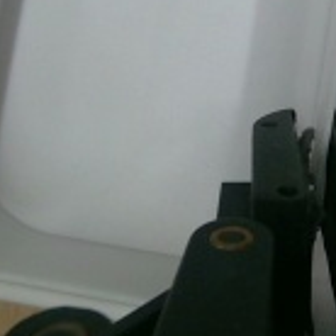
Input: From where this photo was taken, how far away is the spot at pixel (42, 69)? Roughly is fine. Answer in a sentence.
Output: The distance from the camera to the spot at pixel (42, 69) is 191 mm.
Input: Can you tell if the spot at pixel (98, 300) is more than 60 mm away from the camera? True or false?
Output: true
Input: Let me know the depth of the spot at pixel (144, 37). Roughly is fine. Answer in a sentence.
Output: Judging by eye, the spot at pixel (144, 37) is 184 mm from the camera.
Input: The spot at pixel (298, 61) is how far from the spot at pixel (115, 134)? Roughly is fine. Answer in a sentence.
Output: The spot at pixel (115, 134) and the spot at pixel (298, 61) sit about 67 mm from each other.
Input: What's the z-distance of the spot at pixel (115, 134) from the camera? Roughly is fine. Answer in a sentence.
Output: The camera sees the spot at pixel (115, 134) at a depth of 187 mm.
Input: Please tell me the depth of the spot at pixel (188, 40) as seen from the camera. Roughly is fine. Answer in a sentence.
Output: The estimated depth of the spot at pixel (188, 40) from the camera is 181 mm.
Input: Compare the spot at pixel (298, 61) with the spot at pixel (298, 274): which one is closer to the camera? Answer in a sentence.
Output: Looking at the spot at pixel (298, 61) and the spot at pixel (298, 274), what sits nearer the lens is the spot at pixel (298, 274).
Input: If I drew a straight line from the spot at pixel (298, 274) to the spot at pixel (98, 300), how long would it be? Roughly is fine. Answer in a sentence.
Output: The straight-line distance between the spot at pixel (298, 274) and the spot at pixel (98, 300) is 66 mm.
